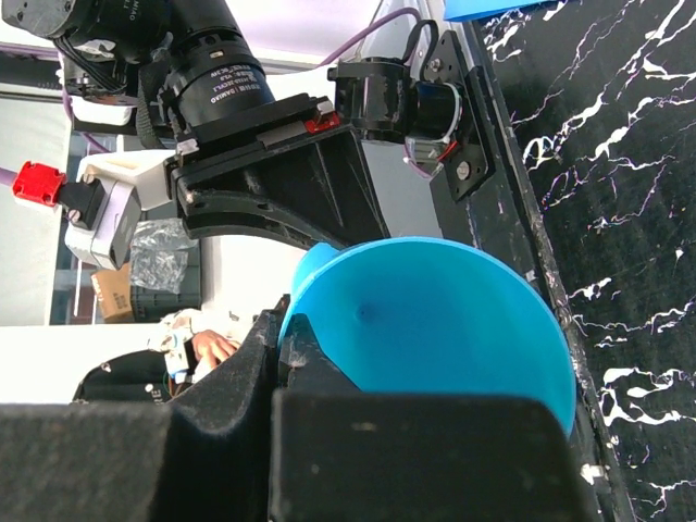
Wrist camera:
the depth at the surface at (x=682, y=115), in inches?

12.5 inches

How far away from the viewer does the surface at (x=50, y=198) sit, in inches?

8.3 inches

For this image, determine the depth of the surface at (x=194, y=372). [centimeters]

101.4 centimeters

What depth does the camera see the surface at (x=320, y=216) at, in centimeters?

26.3 centimeters

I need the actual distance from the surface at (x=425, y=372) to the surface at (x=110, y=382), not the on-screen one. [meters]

1.008 meters

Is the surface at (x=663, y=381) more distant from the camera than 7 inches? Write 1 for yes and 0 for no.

1

